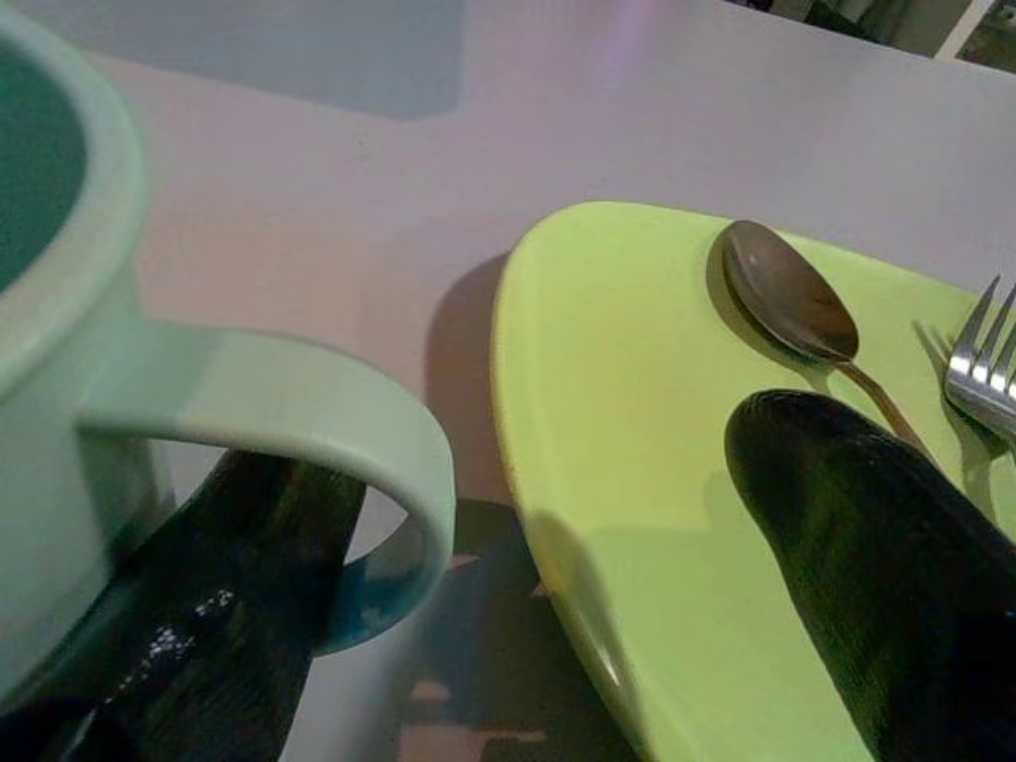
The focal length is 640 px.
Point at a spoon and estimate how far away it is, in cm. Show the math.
Position in the image: (770, 278)
Edge pixels: (724, 231), (917, 434)
Size in pixels = sqrt((917 - 724)^2 + (434 - 231)^2) = 280 px
Physical size: about 8.5 cm
Distance = focal length * physical size / size in pixels = 640 * 8.5 / 280 = 19.4 cm
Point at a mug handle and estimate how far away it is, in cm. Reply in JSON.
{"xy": [273, 396], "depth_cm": 6.4}
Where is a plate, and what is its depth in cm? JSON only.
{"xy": [629, 356], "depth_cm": 16.6}
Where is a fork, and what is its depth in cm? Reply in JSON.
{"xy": [978, 377], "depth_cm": 20.2}
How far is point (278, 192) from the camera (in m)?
0.20
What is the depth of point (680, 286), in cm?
19.2
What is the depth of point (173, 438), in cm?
6.1
